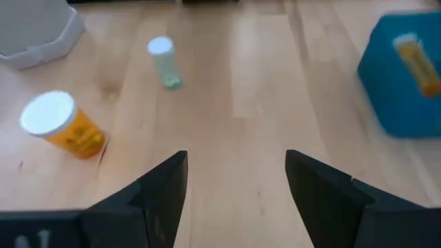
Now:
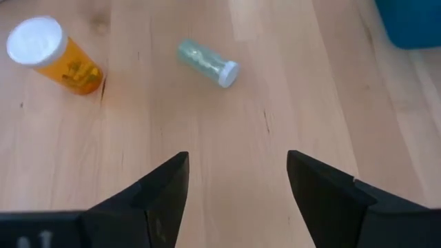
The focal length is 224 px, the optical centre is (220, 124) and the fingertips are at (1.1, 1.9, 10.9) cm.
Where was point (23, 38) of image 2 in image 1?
[36, 111]
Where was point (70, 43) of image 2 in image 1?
[79, 112]
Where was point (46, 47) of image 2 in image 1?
[57, 118]
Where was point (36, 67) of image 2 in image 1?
[46, 136]
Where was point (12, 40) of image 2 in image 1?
[26, 113]
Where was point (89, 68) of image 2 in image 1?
[93, 134]
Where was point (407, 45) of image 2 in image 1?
[399, 132]
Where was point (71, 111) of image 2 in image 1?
[68, 173]
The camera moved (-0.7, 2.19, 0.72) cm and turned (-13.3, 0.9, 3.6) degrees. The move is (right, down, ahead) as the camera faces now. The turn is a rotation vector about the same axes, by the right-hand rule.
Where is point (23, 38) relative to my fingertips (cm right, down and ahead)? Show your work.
In image 1: (36, 111)
Lens distortion: small
Without the rotation = (36, 111) rotated by (13.3, -0.9, -3.6) degrees = (21, 69)
Shift in y = 69 − 38 = 31 px
Pixels from centre = 69 − 124 = -55 px
Depth = (focal length × move down − pixels from centre × move ahead) / shift = (224 × 2.19 − (-55) × 0.72) / 31 = (490.56 − (-39.6)) / 31 = 530.16 / 31 = 17.1 cm
Right of the camera ≈ -15.3 cm
Down from the camera ≈ -6.6 cm
From the fingertips = (right, down, depth) − fingertips = (-15.3, -6.6, 17.1) − (1.1, 1.9, 10.9) = (-16.4, -8.5, 6.2) cm
Between the fingers? no
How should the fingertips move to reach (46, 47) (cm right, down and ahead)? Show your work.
In image 1: (57, 118)
Lens distortion: small, but the point shifts too little to triangulate reliably
Depth by eye ≈ 17.4 cm
Right of the camera ≈ -13.7 cm
Down from the camera ≈ -6.1 cm
From the fingertips = (right, down, depth) − fingertips = (-13.7, -6.1, 17.4) − (1.1, 1.9, 10.9) = (-14.8, -8.0, 6.5) cm
Between the fingers? no
